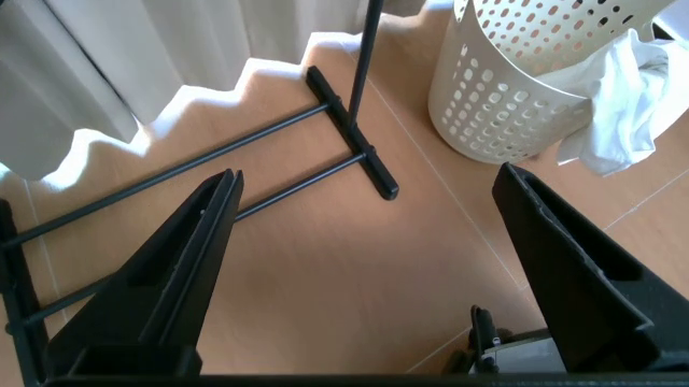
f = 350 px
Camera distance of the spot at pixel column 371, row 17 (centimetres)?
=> It's 57.6 cm away.
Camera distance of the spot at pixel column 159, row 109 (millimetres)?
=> Roughly 859 mm from the viewpoint.
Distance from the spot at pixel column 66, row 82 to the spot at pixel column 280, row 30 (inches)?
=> Roughly 17.8 in.
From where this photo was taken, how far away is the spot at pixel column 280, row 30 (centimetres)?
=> I'd estimate 85.4 cm.
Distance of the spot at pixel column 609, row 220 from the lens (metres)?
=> Approximately 0.870 m.
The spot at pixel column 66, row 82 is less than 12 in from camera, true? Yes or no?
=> No
